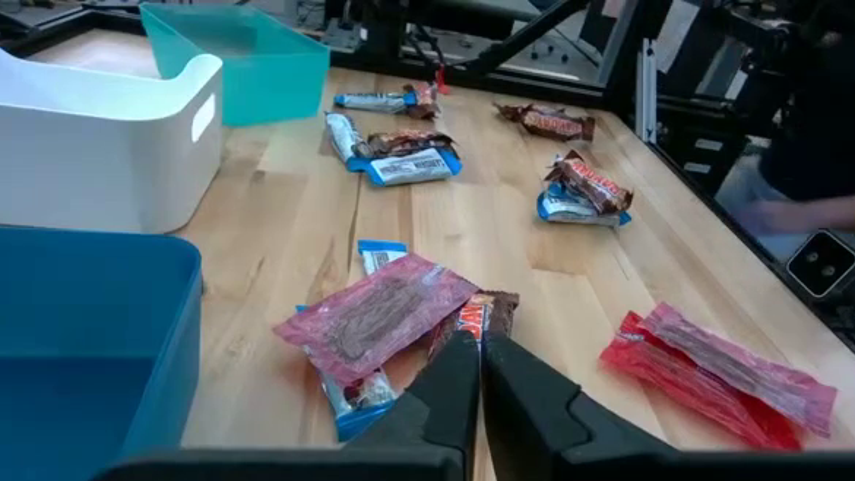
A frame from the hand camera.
To list the pink packet at (369,320) ahead of the red packet at (639,353) when naming things across the image from one edge to the other, which edge, left or right, do you begin at?
left
To narrow the gap between the pink packet at (369,320) and the red packet at (639,353) by nudging only the red packet at (639,353), which side of the red packet at (639,353) do you touch, left or right, in the camera's view?
right
